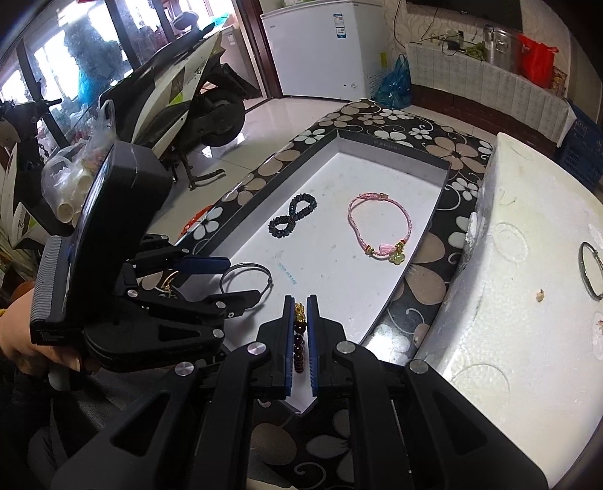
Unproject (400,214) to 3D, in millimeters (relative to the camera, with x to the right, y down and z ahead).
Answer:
(111, -36, 233)

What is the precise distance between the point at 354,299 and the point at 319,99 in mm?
1842

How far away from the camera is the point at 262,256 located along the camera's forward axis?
23.9 centimetres

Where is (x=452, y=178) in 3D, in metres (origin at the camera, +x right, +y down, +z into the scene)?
(0.209, -0.094, 0.254)

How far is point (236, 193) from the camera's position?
31.6cm

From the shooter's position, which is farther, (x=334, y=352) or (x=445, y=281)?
(x=445, y=281)

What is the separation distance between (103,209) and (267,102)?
2133 mm

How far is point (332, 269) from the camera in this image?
21.3 centimetres

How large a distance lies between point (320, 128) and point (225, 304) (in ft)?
1.162

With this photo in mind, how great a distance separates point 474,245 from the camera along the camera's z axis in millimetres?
132

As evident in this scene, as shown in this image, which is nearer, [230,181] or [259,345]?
[259,345]

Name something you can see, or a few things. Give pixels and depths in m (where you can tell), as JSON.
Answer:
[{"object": "scooter", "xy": [181, 91], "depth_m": 0.765}, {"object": "white freezer", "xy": [320, 49], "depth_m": 1.146}, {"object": "bangle", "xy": [247, 281]}, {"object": "white foam block", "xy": [528, 302]}]

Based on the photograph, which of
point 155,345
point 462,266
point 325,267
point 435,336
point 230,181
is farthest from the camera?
point 230,181

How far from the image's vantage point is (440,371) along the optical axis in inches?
2.89

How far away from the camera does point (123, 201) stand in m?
0.067

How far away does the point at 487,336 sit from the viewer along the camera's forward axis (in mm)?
73

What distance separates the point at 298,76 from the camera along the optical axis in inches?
57.15

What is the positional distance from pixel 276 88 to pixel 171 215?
1.438m
